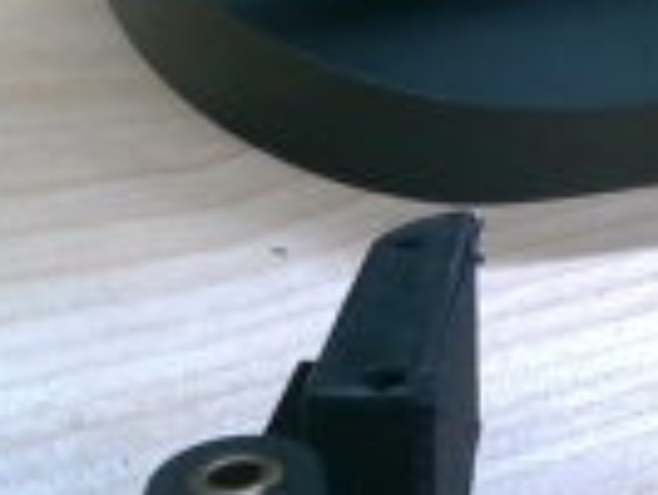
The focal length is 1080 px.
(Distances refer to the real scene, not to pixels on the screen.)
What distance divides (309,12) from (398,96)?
5.6 centimetres

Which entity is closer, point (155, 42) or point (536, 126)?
point (536, 126)

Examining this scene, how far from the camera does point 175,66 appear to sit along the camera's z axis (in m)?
0.216

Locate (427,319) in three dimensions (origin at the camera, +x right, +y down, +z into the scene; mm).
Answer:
(8, 6, 84)

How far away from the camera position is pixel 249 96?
205 mm

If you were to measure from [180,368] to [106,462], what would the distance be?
1.9 centimetres

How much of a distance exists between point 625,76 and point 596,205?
0.039 meters

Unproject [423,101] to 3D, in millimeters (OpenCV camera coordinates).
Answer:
(17, -26, 189)

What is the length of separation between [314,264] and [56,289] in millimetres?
44

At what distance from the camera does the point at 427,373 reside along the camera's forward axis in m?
0.076

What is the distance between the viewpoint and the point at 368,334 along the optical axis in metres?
0.083

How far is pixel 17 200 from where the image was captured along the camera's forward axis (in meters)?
0.204

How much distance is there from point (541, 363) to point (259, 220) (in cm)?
5.9

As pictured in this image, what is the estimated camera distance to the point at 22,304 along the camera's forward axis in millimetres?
192

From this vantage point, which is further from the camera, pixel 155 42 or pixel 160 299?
pixel 155 42

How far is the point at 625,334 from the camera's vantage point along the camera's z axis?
20.0 centimetres

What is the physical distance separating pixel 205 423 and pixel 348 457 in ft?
0.361

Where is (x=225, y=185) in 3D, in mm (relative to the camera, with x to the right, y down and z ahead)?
(-18, -12, 211)

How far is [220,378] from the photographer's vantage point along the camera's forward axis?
0.188m

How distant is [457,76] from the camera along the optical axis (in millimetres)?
231
